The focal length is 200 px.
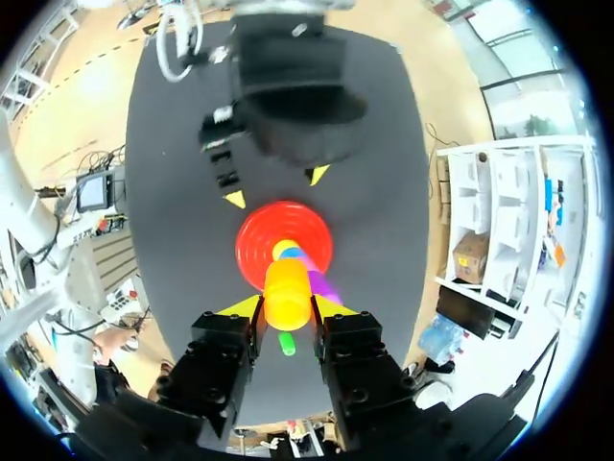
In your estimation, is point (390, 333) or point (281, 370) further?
point (390, 333)

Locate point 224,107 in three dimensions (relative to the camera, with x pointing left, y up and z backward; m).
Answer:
(0.127, 0.211, -0.305)

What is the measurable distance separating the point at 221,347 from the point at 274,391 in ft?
1.73

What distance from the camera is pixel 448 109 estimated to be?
1208mm

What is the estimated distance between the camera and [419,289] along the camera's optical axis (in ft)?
1.47

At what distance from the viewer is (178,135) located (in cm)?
29.6

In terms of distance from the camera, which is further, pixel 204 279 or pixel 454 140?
pixel 454 140

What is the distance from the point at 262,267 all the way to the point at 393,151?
0.35 m

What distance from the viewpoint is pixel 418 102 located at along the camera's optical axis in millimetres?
1143

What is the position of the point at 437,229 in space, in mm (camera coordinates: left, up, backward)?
(-1126, -37, -1311)

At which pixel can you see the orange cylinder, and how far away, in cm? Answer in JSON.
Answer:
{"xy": [287, 292], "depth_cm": 9.8}

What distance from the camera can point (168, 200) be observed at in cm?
30.9

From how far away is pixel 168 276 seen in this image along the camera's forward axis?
326mm

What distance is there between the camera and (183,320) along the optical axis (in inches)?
13.46

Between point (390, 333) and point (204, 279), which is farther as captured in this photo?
point (390, 333)

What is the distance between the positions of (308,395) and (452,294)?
165.4cm

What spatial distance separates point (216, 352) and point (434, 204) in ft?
5.37

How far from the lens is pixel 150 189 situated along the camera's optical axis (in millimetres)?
298
